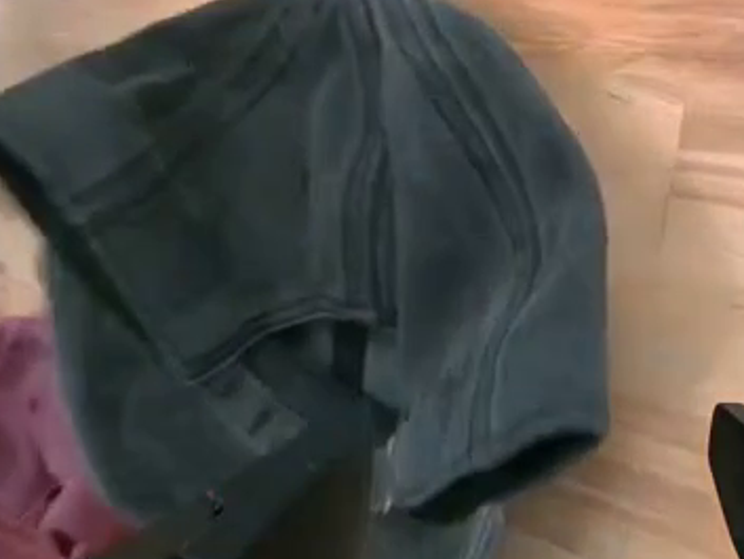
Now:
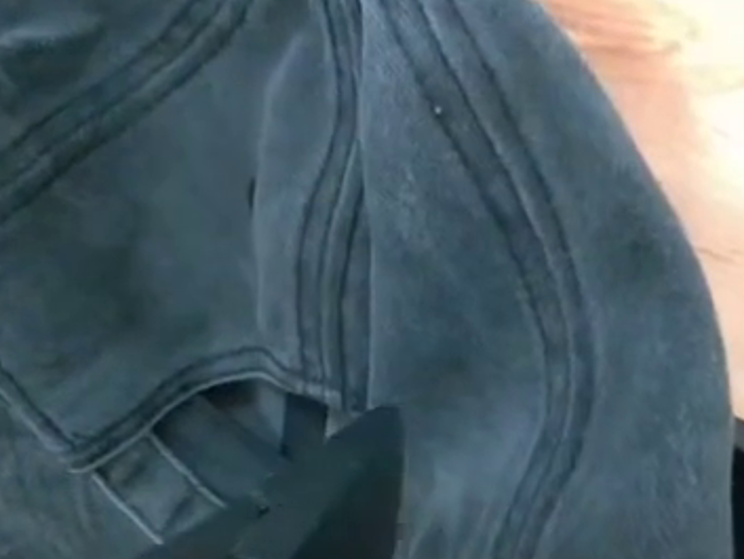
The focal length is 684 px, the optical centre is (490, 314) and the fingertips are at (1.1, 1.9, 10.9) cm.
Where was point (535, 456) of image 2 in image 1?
[505, 314]
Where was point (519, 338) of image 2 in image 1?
[491, 238]
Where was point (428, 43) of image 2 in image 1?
[424, 56]
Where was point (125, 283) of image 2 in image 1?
[218, 251]
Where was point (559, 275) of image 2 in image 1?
[517, 195]
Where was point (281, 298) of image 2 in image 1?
[331, 249]
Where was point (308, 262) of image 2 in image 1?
[350, 217]
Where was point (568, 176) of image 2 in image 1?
[517, 132]
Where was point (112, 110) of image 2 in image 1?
[208, 120]
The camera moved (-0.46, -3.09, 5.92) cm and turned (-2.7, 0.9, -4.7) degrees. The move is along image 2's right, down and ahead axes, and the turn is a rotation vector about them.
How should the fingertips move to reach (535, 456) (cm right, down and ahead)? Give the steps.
In image 1: (505, 314)
Lens distortion: small
Corrected for the turn = (505, 314) rotated by (2.7, -0.9, 4.7) degrees = (496, 283)
Parallax in y = 283 - 456 = -173 px
Pixels from centre = 283 - 314 = -31 px
Depth = (focal length × move down - pixels from centre × move ahead) / parallax = (684 × (-3.09) - (-31) × 5.92) / (-173) = (-2113.56 - (-183.52)) / (-173) = -1930.04 / (-173) = 11.2 cm
Right of the camera = (x - centre x) × depth / focal length = (535 - 490) × 11.2 / 684 = 0.7 cm
Down from the camera = (y - centre y) × depth / focal length = (456 - 314) × 11.2 / 684 = 2.3 cm
From the fingertips = (right, down, depth) - fingertips = (0.7, 2.3, 11.2) - (1.1, 1.9, 10.9) = (-0.4, 0.4, 0.3) cm
Between the fingers? yes
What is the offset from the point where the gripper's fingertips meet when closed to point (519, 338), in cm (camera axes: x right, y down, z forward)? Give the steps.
In image 1: (491, 238)
Lens distortion: small
Corrected for the turn = (491, 238) rotated by (2.7, -0.9, 4.7) degrees = (488, 205)
Parallax in y = 205 - 338 = -133 px
Pixels from centre = 205 - 314 = -109 px
Depth = (focal length × move down - pixels from centre × move ahead) / parallax = (684 × (-3.09) - (-109) × 5.92) / (-133) = (-2113.56 - (-645.28)) / (-133) = -1468.28 / (-133) = 11.0 cm
Right of the camera = (x - centre x) × depth / focal length = (519 - 490) × 11.0 / 684 = 0.5 cm
Down from the camera = (y - centre y) × depth / focal length = (338 - 314) × 11.0 / 684 = 0.4 cm
From the fingertips = (right, down, depth) - fingertips = (0.5, 0.4, 11.0) - (1.1, 1.9, 10.9) = (-0.6, -1.5, 0.1) cm
Between the fingers? maybe
